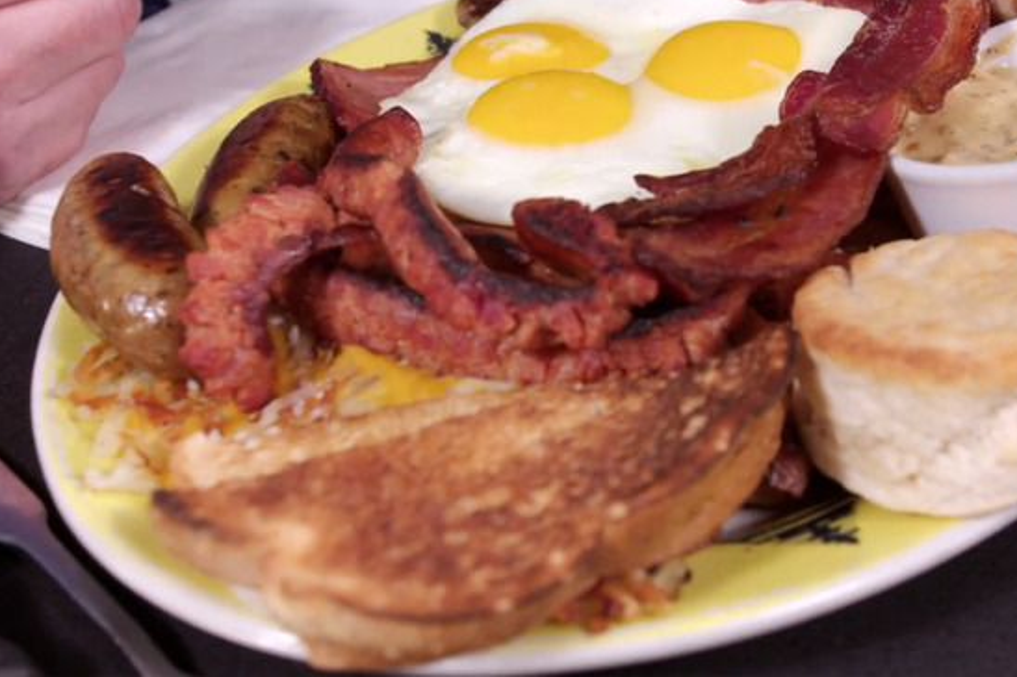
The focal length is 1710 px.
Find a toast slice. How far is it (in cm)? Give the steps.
Location: (476, 503)
Edge pixels: (169, 548), (776, 431)
Span in the image = √((776 − 169)² + (548 − 431)²) = 618 px
Actual span ≈ 14.4 cm
Depth = focal length × actual span / span in the image = 1710 × 14.4 / 618 = 39.8 cm
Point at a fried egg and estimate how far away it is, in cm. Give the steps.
Location: (607, 86)
Edge pixels: (425, 138), (863, 19)
Span in the image = √((863 − 425)² + (138 − 19)²) = 454 px
Actual span ≈ 14.4 cm
Depth = focal length × actual span / span in the image = 1710 × 14.4 / 454 = 54.2 cm
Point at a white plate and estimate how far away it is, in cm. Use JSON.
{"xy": [719, 575], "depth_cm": 39.8}
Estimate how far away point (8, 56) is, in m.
0.60
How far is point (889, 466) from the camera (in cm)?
41.0
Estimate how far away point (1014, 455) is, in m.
0.39
